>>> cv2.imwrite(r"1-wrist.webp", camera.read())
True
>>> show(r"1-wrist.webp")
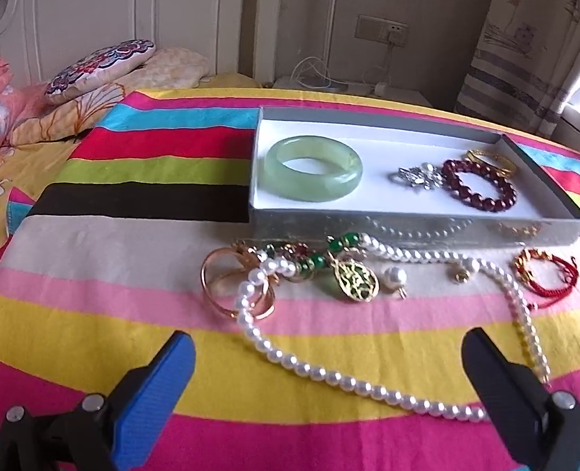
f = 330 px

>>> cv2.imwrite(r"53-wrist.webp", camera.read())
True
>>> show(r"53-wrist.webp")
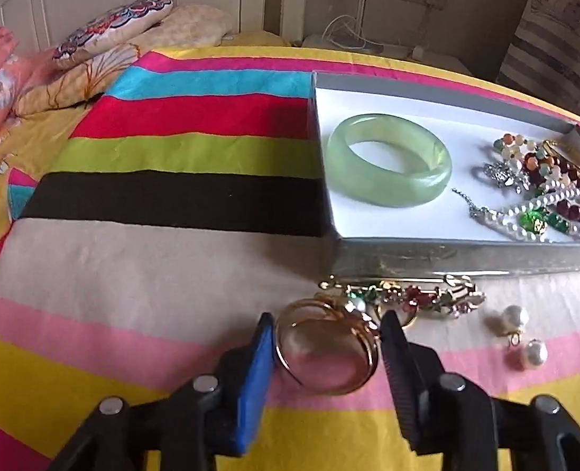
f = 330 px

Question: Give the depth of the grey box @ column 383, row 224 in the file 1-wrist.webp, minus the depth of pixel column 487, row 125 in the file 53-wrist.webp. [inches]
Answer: -2.4 inches

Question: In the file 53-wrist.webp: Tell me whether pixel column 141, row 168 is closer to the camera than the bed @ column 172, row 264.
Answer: No

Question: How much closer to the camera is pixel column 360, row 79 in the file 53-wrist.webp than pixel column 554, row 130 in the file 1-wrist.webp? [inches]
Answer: 12.7 inches

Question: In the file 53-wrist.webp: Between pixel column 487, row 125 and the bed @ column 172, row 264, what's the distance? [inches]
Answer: Roughly 11.1 inches

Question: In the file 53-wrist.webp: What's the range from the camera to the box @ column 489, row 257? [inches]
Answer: Roughly 5.3 inches

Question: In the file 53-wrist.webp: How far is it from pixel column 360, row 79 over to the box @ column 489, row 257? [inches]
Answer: Roughly 6.8 inches

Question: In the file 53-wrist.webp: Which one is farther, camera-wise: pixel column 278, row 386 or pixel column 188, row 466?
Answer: Pixel column 278, row 386

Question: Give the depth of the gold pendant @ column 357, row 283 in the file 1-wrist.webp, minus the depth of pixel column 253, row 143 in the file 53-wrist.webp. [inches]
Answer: -1.7 inches

